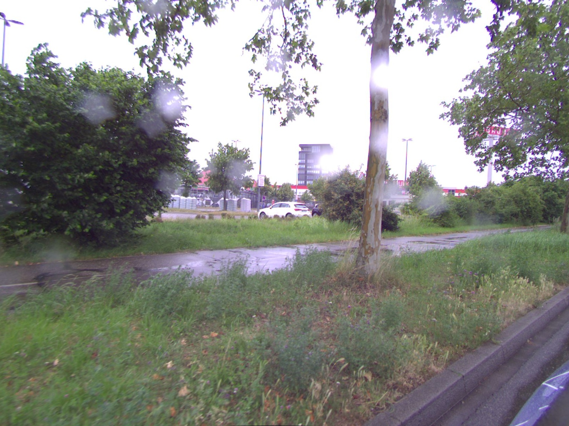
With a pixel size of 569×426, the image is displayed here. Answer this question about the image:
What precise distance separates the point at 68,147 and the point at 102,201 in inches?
62.8

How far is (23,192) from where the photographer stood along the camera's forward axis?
8600 mm

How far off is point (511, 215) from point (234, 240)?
28.0m

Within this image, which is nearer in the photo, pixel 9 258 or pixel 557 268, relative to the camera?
pixel 9 258

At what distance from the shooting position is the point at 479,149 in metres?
18.4

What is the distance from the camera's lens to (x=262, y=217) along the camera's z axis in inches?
864

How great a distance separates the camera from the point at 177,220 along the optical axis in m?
17.2

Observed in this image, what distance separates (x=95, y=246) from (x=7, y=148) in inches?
119

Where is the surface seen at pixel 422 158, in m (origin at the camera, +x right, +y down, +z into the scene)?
(14.86, -5.63, 38.75)

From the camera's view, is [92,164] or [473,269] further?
[92,164]

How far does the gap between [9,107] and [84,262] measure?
12.1 feet

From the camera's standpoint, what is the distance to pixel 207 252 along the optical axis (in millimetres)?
9640

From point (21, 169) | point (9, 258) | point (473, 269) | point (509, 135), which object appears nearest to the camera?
point (473, 269)

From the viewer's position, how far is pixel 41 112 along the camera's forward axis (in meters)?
7.53

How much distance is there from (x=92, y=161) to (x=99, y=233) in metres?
1.92

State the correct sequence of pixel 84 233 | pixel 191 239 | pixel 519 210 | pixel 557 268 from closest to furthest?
pixel 557 268
pixel 84 233
pixel 191 239
pixel 519 210

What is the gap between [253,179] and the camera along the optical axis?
123 feet

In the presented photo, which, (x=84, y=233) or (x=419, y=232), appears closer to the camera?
(x=84, y=233)

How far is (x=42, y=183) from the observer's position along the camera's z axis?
31.3 feet

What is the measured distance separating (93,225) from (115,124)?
282 cm

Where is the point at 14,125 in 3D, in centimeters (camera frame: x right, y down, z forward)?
(-675, -210, 851)

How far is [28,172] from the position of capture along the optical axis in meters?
7.82

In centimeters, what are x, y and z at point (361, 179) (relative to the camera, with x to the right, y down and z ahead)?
(412, -177, 1928)
